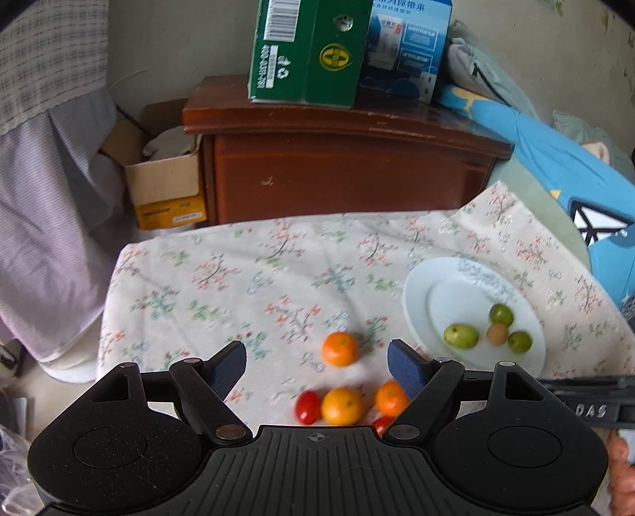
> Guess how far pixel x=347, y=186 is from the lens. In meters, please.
0.385
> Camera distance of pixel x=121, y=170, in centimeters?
38.2
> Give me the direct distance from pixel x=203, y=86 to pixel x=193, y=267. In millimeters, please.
309
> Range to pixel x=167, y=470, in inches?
1.7
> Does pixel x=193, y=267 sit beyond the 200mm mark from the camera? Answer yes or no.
Yes.
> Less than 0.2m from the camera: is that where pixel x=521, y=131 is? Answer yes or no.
No.
